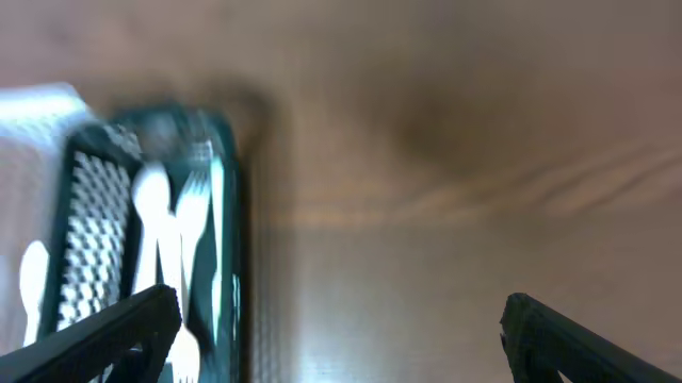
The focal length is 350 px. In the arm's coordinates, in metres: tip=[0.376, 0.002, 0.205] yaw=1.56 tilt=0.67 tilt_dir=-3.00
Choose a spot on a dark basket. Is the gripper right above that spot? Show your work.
Dark basket: pixel (229, 214)
Going straight down, the gripper lands at: (367, 286)
Gap right in the image ≈ -0.096 m
Gap up in the image ≈ 0.052 m
Image right, in the arm's axes = (cos(yaw), sin(yaw)) = (cos(1.56), sin(1.56)) = (0.011, 1.000)
Image up, in the arm's axes = (-sin(yaw), cos(yaw)) = (-1.000, 0.011)
Move = gap right × image right + gap up × image up = -0.096 × (0.011, 1.000) + 0.052 × (-1.000, 0.011) = (-0.053, -0.095) m
Goal = tip + move = (0.376, 0.002) + (-0.053, -0.095) = (0.323, -0.093) m
Distance to move = √((-0.053)² + (-0.095)²) = 0.109 m
Lined up (within 0.02 m)? 0.109 ≥ 0.02, so no
